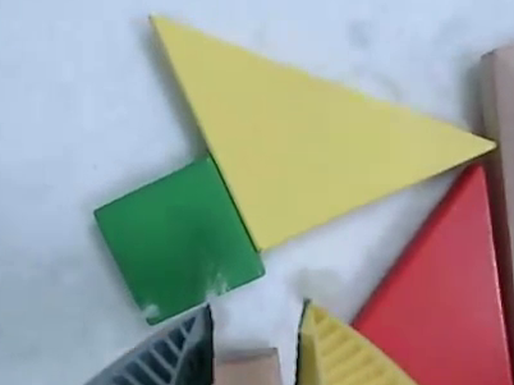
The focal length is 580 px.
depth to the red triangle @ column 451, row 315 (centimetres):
16
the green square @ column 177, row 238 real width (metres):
0.04
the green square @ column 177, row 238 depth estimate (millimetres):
157
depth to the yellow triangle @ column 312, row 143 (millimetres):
155
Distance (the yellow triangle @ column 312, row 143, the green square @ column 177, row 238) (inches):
2
